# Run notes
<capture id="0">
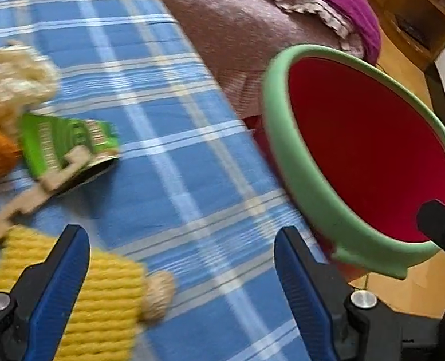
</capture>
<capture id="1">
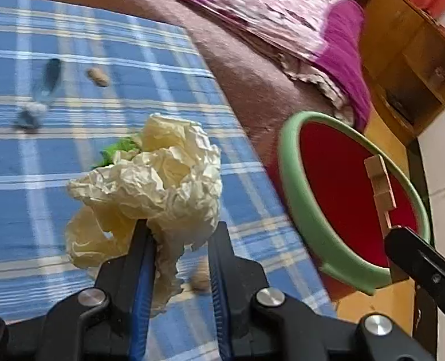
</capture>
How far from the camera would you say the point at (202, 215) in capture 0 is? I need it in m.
0.227 m
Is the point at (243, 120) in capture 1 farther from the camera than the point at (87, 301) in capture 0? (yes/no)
yes
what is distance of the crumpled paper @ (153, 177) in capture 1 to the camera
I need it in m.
0.109 m
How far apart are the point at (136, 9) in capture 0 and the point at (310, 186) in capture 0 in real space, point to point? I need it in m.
0.250 m
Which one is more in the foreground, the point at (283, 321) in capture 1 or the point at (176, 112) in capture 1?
the point at (283, 321) in capture 1
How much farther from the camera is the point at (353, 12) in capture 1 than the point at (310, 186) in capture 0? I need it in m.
1.402 m
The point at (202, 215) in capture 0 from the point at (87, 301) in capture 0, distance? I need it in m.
0.096 m
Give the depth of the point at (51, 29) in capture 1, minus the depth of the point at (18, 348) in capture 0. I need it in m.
0.274 m
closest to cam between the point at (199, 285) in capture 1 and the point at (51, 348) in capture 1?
the point at (51, 348) in capture 1
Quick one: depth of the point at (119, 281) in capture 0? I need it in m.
0.166 m
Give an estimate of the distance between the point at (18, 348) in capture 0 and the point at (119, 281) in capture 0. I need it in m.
0.104 m
